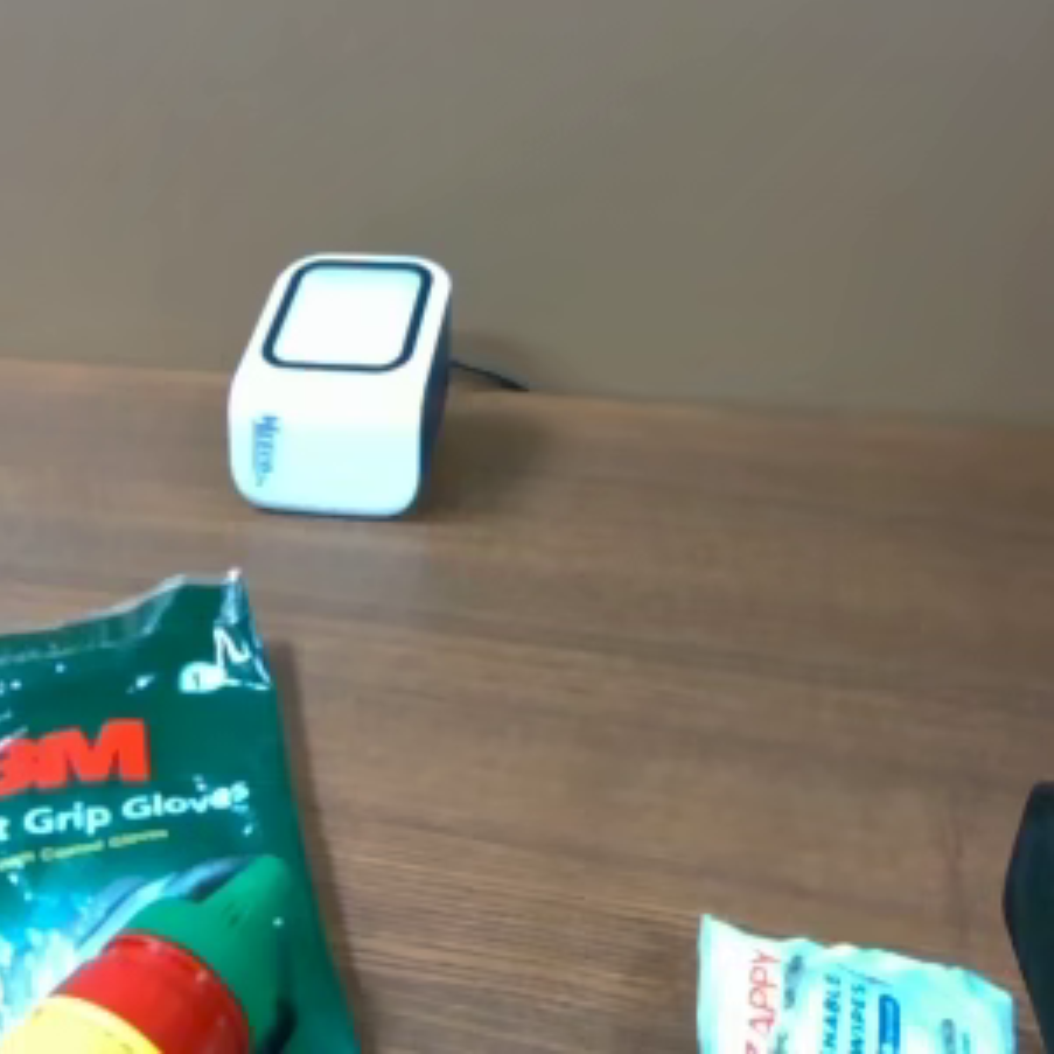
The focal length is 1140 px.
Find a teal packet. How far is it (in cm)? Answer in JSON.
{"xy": [796, 996], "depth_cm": 25.1}
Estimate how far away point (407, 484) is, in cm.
50.7
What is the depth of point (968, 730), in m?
0.38
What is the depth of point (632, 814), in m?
0.35
